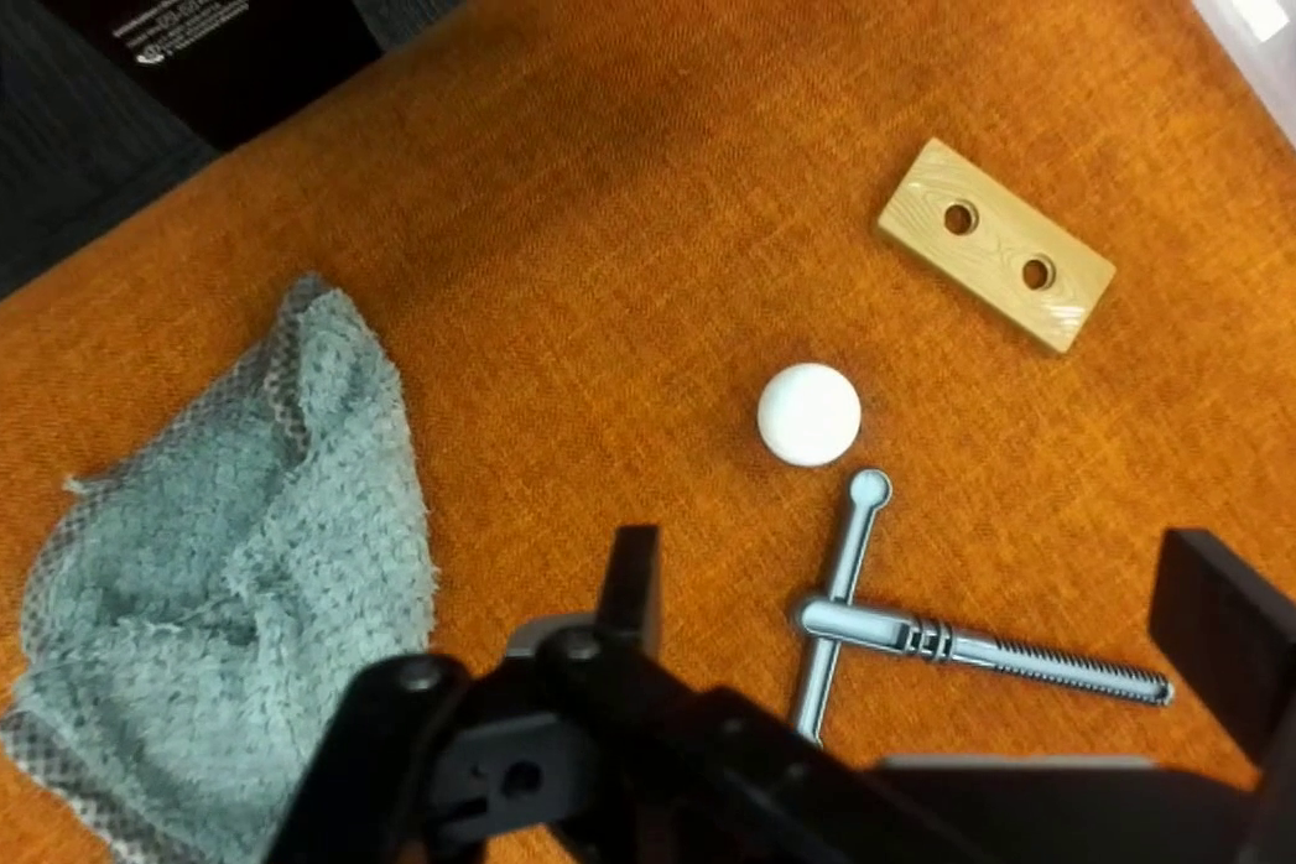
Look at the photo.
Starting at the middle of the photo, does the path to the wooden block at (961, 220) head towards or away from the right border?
towards
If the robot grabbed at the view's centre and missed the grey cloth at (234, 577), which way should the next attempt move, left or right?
left
